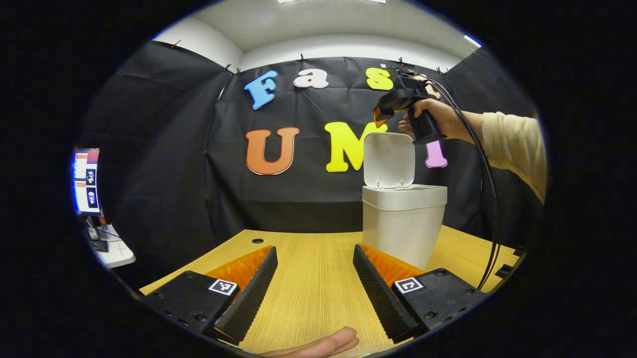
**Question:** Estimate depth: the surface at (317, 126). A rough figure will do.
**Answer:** 77cm.

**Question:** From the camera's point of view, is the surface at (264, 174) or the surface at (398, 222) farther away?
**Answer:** The surface at (264, 174).

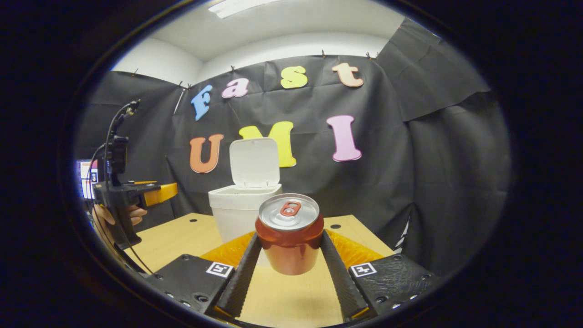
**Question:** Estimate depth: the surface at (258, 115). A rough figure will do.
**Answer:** 87cm.

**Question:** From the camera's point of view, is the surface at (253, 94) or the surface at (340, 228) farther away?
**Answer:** The surface at (253, 94).

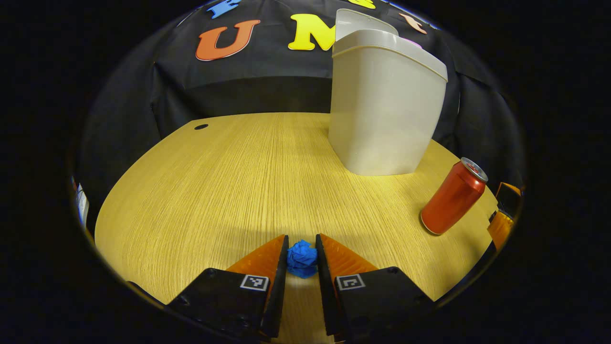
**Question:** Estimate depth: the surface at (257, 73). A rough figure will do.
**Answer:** 45cm.

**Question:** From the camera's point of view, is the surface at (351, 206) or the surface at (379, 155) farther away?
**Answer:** The surface at (379, 155).

